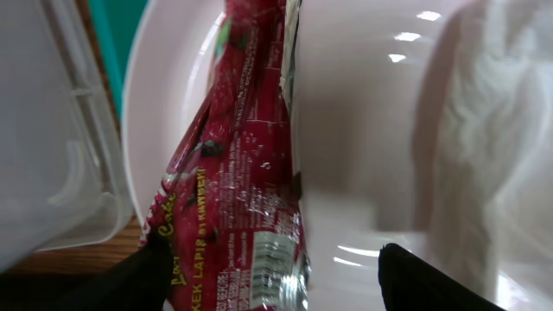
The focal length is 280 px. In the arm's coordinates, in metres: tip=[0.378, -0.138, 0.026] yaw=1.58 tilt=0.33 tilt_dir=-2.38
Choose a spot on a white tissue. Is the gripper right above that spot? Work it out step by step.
White tissue: pixel (488, 155)
Spot straight below the gripper: (287, 226)
Error right in the image ≈ 0.056 m
Error up in the image ≈ 0.038 m
Image right, in the arm's axes = (cos(yaw), sin(yaw)) = (cos(1.58), sin(1.58)) = (-0.009, 1.000)
Image up, in the arm's axes = (-sin(yaw), cos(yaw)) = (-1.000, -0.009)
Move = error right × image right + error up × image up = 0.056 × (-0.009, 1.000) + 0.038 × (-1.000, -0.009) = (-0.039, 0.056) m
New position = tip + move = (0.378, -0.138) + (-0.039, 0.056) = (0.339, -0.082) m
Length of the move = √((-0.039)² + 0.056²) = 0.068 m
Lined up (within 0.02 m)? 0.068 ≥ 0.02, so no
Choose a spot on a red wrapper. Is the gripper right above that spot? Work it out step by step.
Red wrapper: pixel (242, 173)
Spot straight below the gripper: (287, 226)
Error right in the image ≈ -0.010 m
Error up in the image ≈ 0.029 m
Image right, in the arm's axes = (cos(yaw), sin(yaw)) = (cos(1.58), sin(1.58)) = (-0.009, 1.000)
Image up, in the arm's axes = (-sin(yaw), cos(yaw)) = (-1.000, -0.009)
Move = error right × image right + error up × image up = -0.010 × (-0.009, 1.000) + 0.029 × (-1.000, -0.009) = (-0.029, -0.010) m
New position = tip + move = (0.378, -0.138) + (-0.029, -0.010) = (0.349, -0.148) m
Length of the move = √((-0.029)² + (-0.010)²) = 0.031 m
Lined up (within 0.02 m)? 0.031 ≥ 0.02, so no
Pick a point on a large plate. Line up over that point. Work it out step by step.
Large plate: pixel (363, 130)
Spot straight below the gripper: (287, 226)
Error right in the image ≈ 0.027 m
Error up in the image ≈ 0.041 m
Image right, in the arm's axes = (cos(yaw), sin(yaw)) = (cos(1.58), sin(1.58)) = (-0.009, 1.000)
Image up, in the arm's axes = (-sin(yaw), cos(yaw)) = (-1.000, -0.009)
Move = error right × image right + error up × image up = 0.027 × (-0.009, 1.000) + 0.041 × (-1.000, -0.009) = (-0.041, 0.027) m
New position = tip + move = (0.378, -0.138) + (-0.041, 0.027) = (0.337, -0.111) m
Length of the move = √((-0.041)² + 0.027²) = 0.049 m
Lined up to begin with (within 0.02 m)? 0.049 ≥ 0.02, so no
